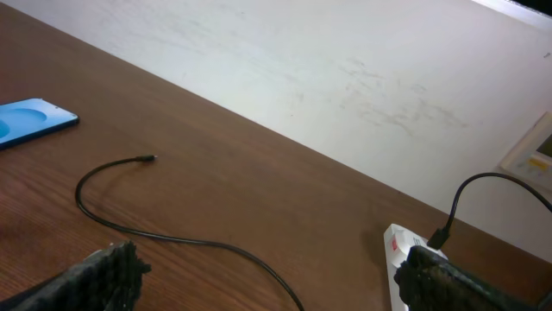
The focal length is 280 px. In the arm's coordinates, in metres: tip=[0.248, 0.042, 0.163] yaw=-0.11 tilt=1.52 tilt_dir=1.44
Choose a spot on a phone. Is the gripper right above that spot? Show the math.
Phone: pixel (31, 117)
Where the gripper would land: below the image
Offset right in the image ≈ -0.282 m
Offset up in the image ≈ 0.275 m
Image right, in the arm's axes = (cos(yaw), sin(yaw)) = (cos(-0.11), sin(-0.11)) = (0.994, -0.110)
Image up, in the arm's axes = (-sin(yaw), cos(yaw)) = (0.110, 0.994)
Move = offset right × image right + offset up × image up = -0.282 × (0.994, -0.110) + 0.275 × (0.110, 0.994) = (-0.250, 0.304) m
New position = tip + move = (0.248, 0.042) + (-0.250, 0.304) = (-0.002, 0.346) m
Length of the move = √((-0.250)² + 0.304²) = 0.394 m
Lined up (within 0.02 m)? 0.394 ≥ 0.02, so no
